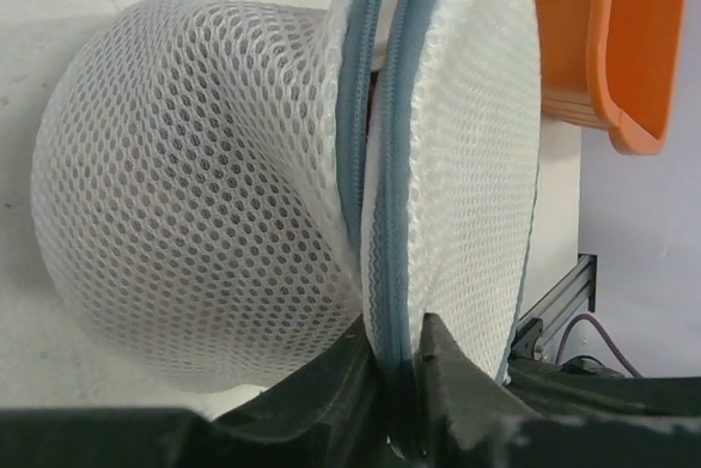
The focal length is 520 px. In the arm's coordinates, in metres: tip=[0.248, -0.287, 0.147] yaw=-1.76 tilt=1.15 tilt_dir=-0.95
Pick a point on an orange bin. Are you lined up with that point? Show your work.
Orange bin: pixel (608, 10)
Going straight down, the gripper lands at: (149, 270)
Offset right in the image ≈ 0.266 m
Offset up in the image ≈ 0.155 m
Image right, in the arm's axes = (cos(yaw), sin(yaw)) = (cos(-1.76), sin(-1.76)) = (-0.188, -0.982)
Image up, in the arm's axes = (-sin(yaw), cos(yaw)) = (0.982, -0.188)
Move = offset right × image right + offset up × image up = 0.266 × (-0.188, -0.982) + 0.155 × (0.982, -0.188) = (0.102, -0.290) m
Goal = tip + move = (0.248, -0.287) + (0.102, -0.290) = (0.350, -0.577) m
Length of the move = √(0.102² + (-0.290)²) = 0.307 m
Lined up (within 0.02 m)? 0.307 ≥ 0.02, so no
